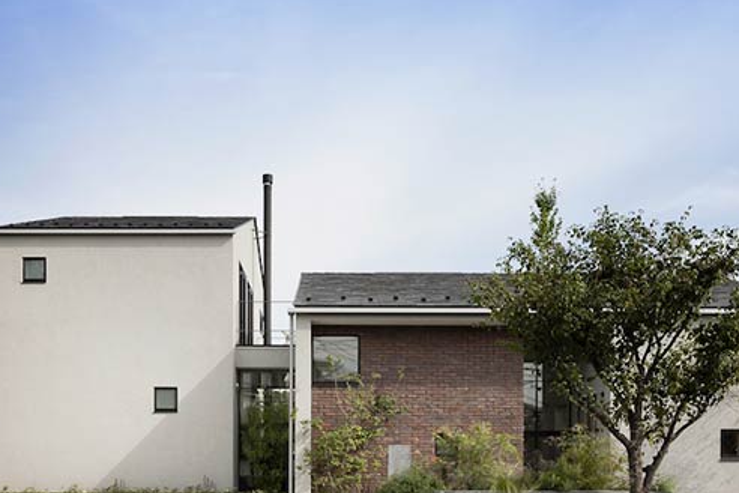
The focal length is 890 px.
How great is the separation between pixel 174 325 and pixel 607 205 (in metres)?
10.0

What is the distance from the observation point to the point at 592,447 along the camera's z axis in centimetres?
1278

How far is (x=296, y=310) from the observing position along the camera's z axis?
46.6 ft

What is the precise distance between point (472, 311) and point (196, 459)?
21.8 feet

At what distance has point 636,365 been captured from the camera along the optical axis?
34.2ft

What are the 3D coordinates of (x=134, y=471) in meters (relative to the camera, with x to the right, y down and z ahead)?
(-4.55, 4.36, 17.10)

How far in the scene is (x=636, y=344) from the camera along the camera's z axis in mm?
10314

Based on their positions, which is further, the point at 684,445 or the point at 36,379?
the point at 36,379

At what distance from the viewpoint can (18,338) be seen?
17.7 m

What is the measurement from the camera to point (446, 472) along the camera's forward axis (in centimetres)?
1263

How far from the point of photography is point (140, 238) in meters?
17.9

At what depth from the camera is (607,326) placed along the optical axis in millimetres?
10148

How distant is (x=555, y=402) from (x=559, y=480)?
3.54m

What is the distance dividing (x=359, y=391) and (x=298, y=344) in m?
1.26

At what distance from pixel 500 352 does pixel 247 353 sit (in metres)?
5.62

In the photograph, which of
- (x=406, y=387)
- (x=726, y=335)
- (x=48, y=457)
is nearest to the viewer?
(x=726, y=335)

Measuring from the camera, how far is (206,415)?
17302mm

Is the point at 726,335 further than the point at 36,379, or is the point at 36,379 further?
the point at 36,379

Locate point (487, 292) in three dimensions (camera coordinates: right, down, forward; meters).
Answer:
(1.48, 0.58, 11.04)

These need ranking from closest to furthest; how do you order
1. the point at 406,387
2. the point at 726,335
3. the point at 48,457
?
the point at 726,335
the point at 406,387
the point at 48,457

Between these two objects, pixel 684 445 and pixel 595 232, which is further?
pixel 684 445

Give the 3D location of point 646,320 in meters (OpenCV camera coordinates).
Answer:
(3.20, 0.86, 10.14)

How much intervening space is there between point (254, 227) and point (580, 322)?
1310 cm
